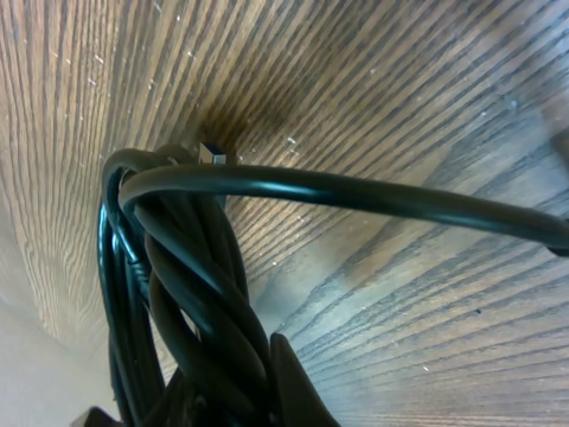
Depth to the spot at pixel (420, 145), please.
3.8 in

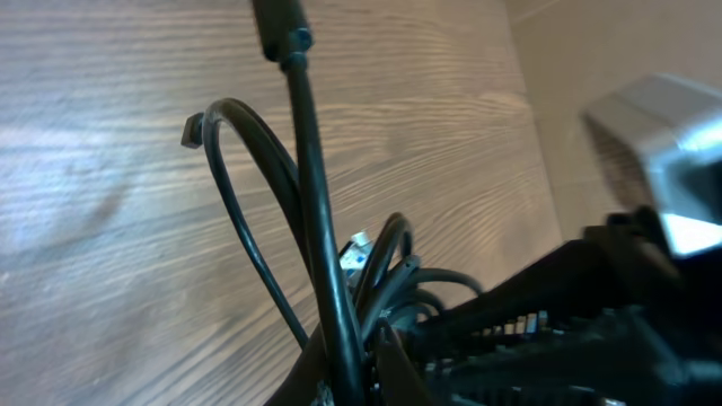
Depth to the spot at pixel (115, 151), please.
9.8 in

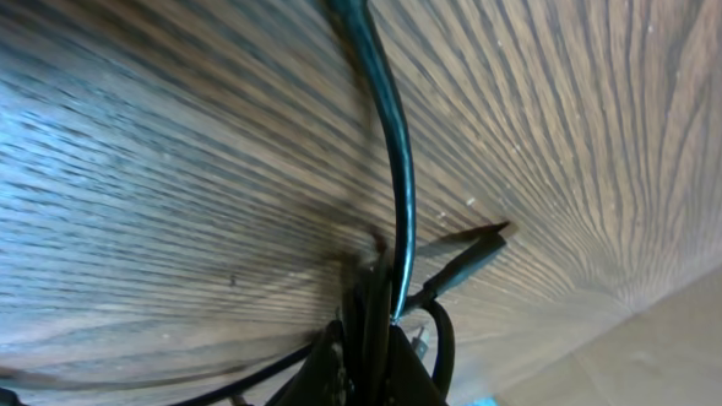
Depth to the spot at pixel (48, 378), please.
4.4 in

